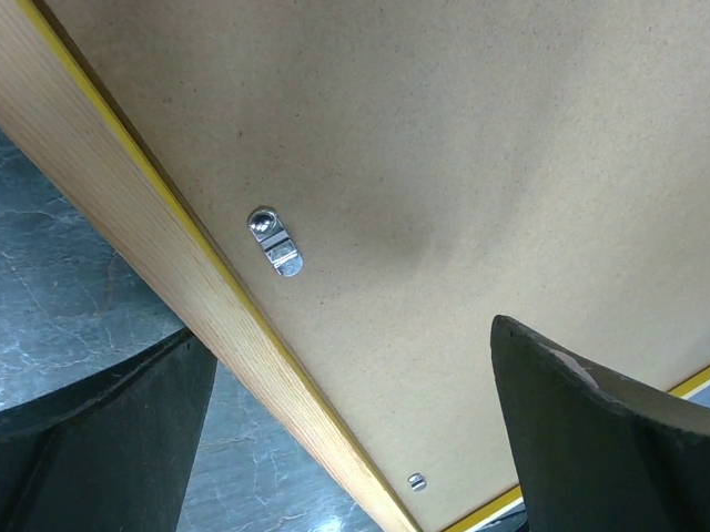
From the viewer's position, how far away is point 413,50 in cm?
11.6

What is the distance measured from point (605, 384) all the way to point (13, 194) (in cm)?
12.8

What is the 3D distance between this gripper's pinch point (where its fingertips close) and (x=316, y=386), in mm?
47

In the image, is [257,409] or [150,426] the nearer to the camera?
[150,426]

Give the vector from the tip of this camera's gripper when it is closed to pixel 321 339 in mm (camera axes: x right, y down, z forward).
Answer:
(-11, 7, 20)

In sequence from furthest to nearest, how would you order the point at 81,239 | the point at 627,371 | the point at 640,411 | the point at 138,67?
the point at 627,371 → the point at 81,239 → the point at 138,67 → the point at 640,411

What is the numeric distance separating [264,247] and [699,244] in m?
0.231

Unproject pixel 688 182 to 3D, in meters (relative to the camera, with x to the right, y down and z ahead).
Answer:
(0.143, -0.036, 0.203)

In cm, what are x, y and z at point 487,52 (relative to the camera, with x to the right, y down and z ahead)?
(3.5, -5.6, 12.5)

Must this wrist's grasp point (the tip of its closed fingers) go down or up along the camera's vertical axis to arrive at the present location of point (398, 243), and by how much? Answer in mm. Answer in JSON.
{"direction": "up", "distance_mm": 26}

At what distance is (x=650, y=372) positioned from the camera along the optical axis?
33.9 cm

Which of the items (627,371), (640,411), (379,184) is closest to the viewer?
(640,411)

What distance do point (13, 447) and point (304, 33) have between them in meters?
0.091

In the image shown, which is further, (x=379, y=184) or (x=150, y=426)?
(x=379, y=184)

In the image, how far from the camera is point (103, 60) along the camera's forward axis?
0.092 m

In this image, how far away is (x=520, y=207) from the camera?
170mm

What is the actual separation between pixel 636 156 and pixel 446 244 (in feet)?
0.267

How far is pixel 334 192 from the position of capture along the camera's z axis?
13.3cm

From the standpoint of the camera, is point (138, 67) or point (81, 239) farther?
point (81, 239)

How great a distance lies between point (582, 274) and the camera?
21.5 cm

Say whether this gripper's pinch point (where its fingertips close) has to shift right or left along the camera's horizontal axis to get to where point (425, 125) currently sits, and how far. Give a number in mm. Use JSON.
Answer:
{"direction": "right", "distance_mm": 20}

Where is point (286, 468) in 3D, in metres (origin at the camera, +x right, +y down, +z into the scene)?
(-0.032, 0.095, 0.224)

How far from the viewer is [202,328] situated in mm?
133

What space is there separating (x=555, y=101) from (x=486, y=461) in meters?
0.252

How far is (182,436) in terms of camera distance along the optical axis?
0.389 ft

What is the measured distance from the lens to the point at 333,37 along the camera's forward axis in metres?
0.107

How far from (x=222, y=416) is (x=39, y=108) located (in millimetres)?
126
